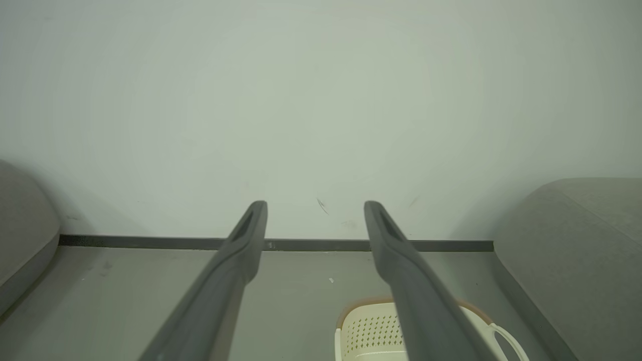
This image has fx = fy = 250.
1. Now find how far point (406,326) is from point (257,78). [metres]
The distance is about 0.539 m.
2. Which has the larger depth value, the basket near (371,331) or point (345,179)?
Point (345,179), by depth.
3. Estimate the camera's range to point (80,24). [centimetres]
The depth is 45.5 cm.
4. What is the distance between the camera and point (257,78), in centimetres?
It's roughly 51.8 cm from the lens.
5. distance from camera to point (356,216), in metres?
I'd estimate 0.707 m.
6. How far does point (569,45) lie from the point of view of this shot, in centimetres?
Around 47.3 cm.
